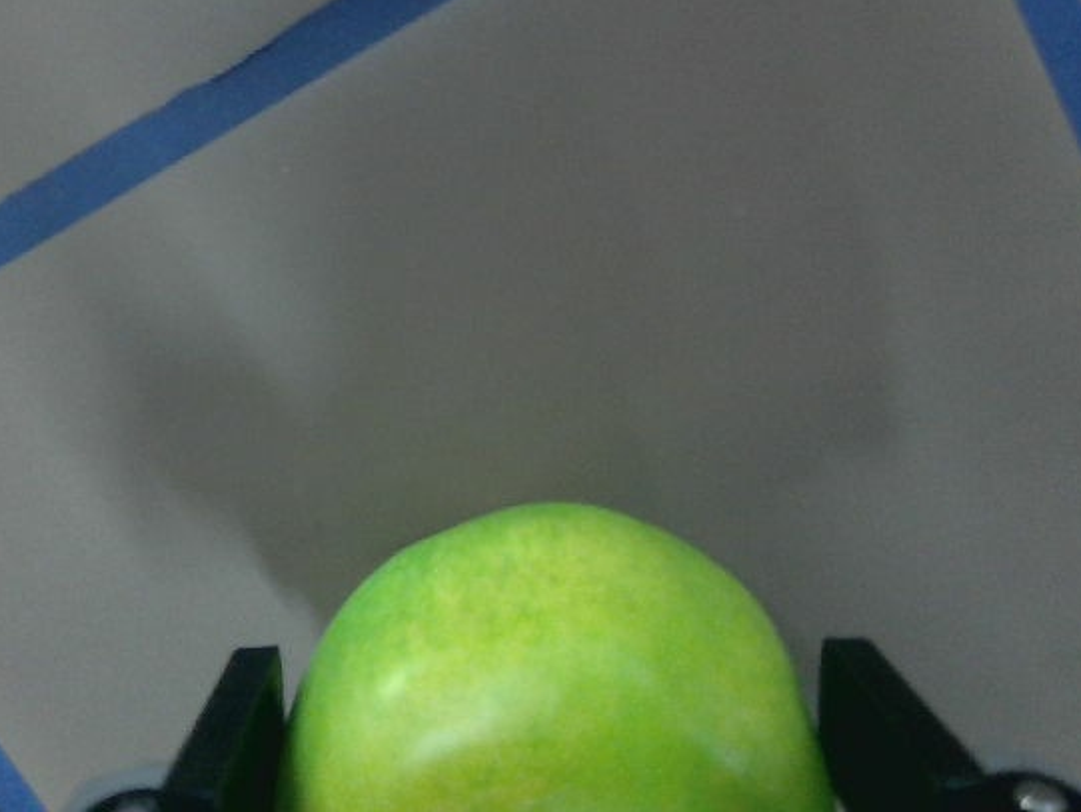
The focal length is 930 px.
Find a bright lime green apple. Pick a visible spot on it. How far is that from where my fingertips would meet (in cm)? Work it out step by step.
Where the fingertips would meet: at (546, 668), depth ≈ 16.0 cm
Bright lime green apple: at (552, 657), depth ≈ 13.2 cm
Forward = object depth − fingertip depth = 13.2 − 16.0 = -2.8 cm
Right of the fingertips ≈ -0.1 cm
Down from the fingertips ≈ -1.2 cm
Total distance = √(forward² + right² + down²) = √((-2.8)² + (-0.1)² + (-1.2)²) = 3.0 cm
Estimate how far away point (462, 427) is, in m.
0.17
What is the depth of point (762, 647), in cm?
14.4
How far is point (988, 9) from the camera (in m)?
0.16
